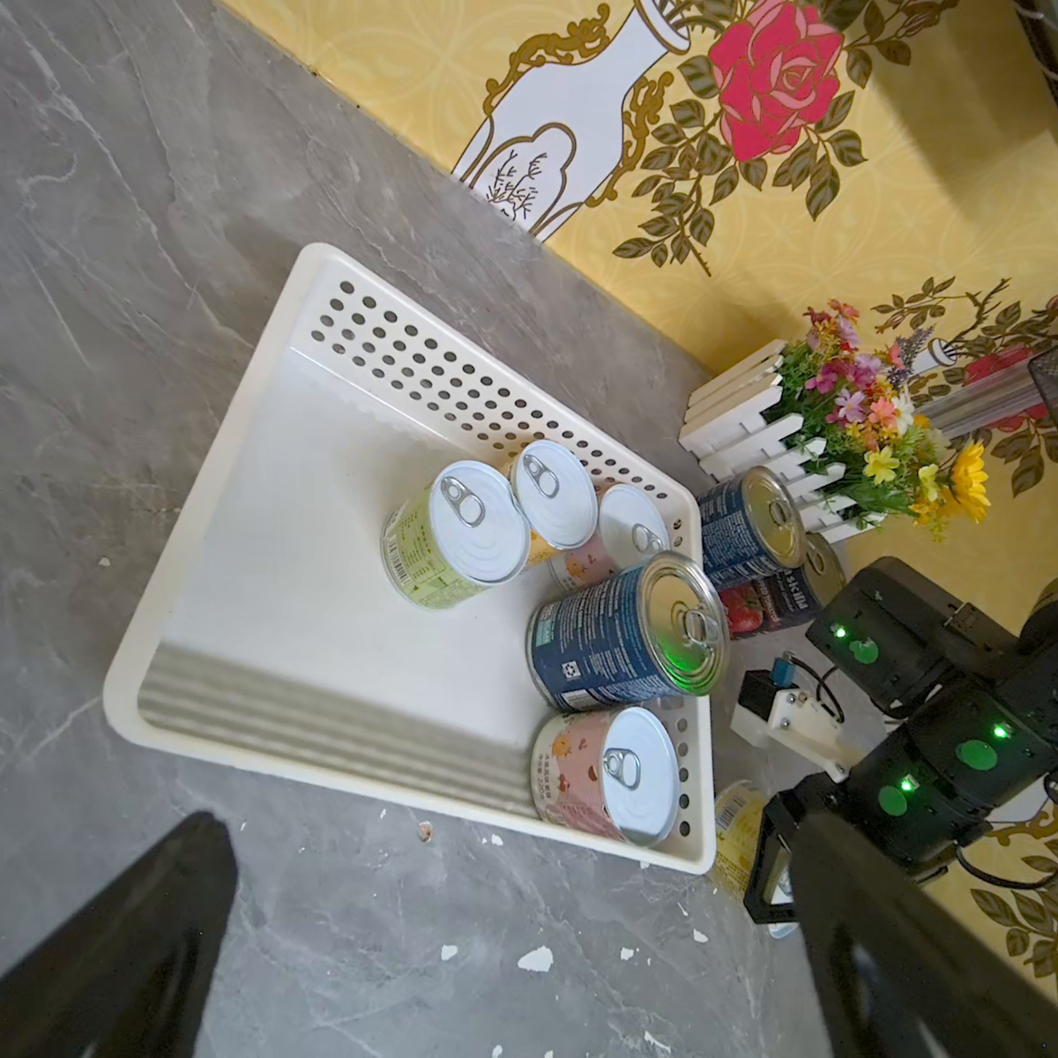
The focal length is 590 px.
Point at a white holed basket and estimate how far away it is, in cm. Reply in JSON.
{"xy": [283, 670], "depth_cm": 32.4}
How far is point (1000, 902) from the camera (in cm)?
65.6
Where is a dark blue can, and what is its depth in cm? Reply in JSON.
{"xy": [748, 512], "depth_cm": 47.5}
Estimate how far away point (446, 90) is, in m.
0.532
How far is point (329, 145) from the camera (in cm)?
48.3
